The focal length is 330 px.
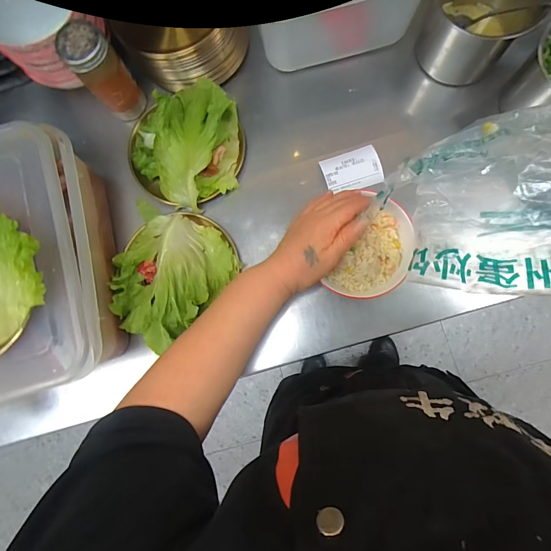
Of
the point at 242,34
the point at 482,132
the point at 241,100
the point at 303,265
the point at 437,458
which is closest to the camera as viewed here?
the point at 437,458

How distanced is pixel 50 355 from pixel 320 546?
33.4 cm

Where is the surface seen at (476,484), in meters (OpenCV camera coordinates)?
(0.102, 0.106, 0.169)

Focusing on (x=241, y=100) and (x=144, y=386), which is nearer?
(x=144, y=386)

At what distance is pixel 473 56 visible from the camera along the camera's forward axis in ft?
1.47

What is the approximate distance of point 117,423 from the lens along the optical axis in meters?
0.29

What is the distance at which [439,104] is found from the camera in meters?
0.52

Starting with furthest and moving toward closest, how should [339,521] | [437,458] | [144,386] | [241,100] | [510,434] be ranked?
[241,100] → [144,386] → [510,434] → [437,458] → [339,521]

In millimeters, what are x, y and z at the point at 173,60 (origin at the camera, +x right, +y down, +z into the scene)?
(-148, -311, 486)

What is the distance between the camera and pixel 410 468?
0.605 feet

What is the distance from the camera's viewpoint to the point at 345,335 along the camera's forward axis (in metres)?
0.45

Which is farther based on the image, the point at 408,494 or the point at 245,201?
the point at 245,201

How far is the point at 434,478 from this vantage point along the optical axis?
0.580 feet

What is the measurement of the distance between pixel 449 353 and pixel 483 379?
0.15 metres

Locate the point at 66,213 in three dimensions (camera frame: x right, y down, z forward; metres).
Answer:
(-0.235, -0.070, 0.377)

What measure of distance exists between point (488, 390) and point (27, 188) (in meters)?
1.40

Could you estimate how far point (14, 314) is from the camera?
1.125 feet

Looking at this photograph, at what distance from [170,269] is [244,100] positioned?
307 millimetres

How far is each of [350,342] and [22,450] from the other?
1399mm

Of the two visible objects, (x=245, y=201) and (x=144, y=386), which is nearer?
(x=144, y=386)

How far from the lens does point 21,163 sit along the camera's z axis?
0.38 meters

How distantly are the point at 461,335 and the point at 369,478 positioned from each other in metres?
1.22

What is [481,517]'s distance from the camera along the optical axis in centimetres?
15.4
